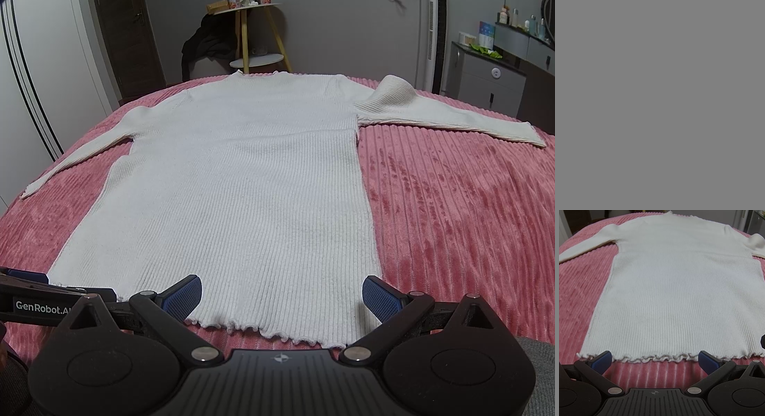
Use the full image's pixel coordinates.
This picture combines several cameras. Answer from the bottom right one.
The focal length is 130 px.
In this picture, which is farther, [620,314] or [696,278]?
[696,278]

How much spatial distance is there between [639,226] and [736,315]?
402 mm

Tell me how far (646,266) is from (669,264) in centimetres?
5.0

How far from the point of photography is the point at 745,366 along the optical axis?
0.083 m

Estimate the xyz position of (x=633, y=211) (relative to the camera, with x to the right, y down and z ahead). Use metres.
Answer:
(-0.342, -1.334, 1.372)

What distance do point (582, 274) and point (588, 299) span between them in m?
0.093

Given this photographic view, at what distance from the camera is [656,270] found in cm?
26.8

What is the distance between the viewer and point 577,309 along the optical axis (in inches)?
8.61

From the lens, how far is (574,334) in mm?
191

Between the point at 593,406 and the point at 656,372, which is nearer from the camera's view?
the point at 593,406

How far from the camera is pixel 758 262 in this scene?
260 millimetres

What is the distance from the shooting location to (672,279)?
9.93 inches

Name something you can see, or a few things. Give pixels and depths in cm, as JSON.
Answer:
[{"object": "white ribbed long-sleeved sweater", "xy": [681, 293], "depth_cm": 23.4}]

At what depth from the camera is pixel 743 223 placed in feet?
3.438

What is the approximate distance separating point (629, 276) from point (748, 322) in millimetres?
242

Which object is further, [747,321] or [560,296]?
[560,296]

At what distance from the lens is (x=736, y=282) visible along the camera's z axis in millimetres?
250

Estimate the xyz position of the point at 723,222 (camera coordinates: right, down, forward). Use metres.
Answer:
(0.827, -1.212, 1.360)
